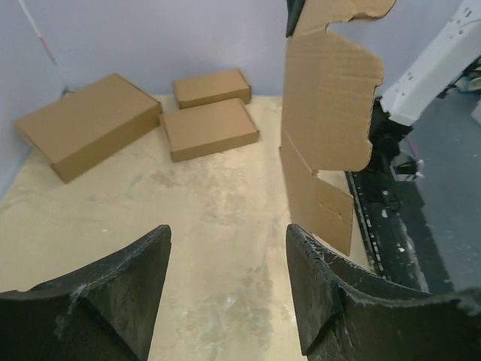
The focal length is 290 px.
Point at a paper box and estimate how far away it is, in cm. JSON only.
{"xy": [229, 84], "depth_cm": 73.8}
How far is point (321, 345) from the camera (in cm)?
8.7
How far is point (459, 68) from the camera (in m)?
0.430
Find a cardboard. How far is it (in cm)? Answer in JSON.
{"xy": [87, 125], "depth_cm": 62.1}
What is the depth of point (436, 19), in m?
0.687
